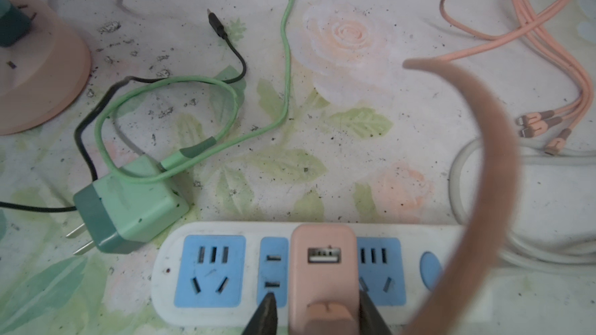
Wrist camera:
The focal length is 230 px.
Counting everything to the gripper's right as seen by the camera, is the strip at pixel (163,297) one of the things counted?
no
Suppose I flip the picture like a mirror. Where does the pink plug at pixel (324,276) land relative to the strip at pixel (163,297): right or left?
left
